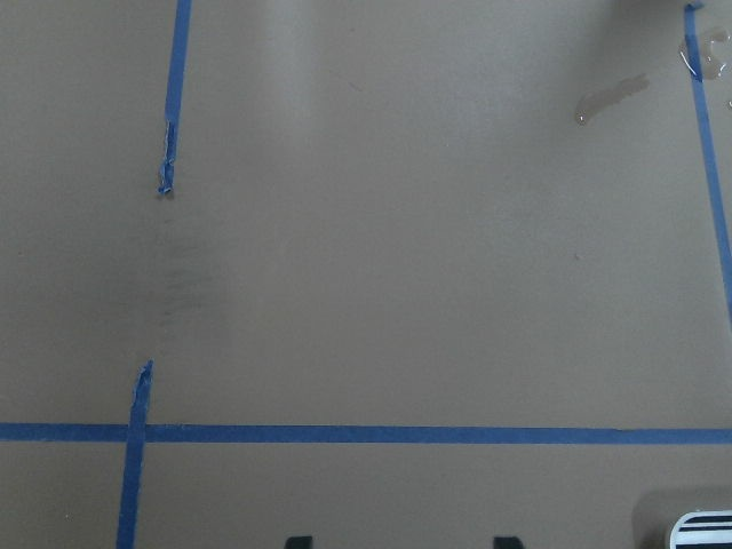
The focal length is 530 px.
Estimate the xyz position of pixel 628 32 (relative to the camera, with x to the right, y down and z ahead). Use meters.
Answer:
(0.210, -0.197, 0.425)

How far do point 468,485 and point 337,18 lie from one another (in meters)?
0.336

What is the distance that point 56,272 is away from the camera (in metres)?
0.324

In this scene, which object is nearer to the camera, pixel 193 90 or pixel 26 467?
pixel 26 467

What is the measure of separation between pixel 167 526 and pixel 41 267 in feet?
0.563

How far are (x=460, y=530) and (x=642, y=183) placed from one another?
0.277 m

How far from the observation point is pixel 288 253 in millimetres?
346

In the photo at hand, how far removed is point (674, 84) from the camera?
419 millimetres

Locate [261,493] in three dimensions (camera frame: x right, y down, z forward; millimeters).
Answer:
(-61, 126, 311)

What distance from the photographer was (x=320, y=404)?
0.327 m

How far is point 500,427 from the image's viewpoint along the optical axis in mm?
339

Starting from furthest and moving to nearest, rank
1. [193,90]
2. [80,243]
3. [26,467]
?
[193,90]
[80,243]
[26,467]

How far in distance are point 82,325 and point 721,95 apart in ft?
1.630

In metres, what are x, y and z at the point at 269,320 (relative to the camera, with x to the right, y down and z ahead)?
(-0.061, 0.027, 0.335)

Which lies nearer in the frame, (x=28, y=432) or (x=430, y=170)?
(x=28, y=432)

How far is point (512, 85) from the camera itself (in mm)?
399

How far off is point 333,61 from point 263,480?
0.287 metres

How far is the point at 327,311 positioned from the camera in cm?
34.1

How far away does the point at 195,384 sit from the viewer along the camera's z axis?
1.049 feet

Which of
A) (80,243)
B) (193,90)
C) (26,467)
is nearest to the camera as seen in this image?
(26,467)

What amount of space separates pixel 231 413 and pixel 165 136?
0.186 meters

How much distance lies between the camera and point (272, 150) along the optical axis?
1.185 ft
